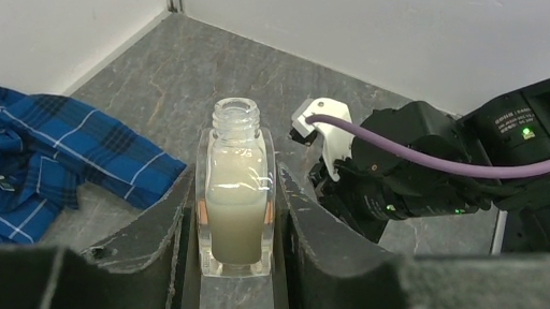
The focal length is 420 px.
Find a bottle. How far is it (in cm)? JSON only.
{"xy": [235, 162], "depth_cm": 10.7}
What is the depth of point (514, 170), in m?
0.29
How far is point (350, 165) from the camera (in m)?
0.40
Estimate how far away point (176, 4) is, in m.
0.96
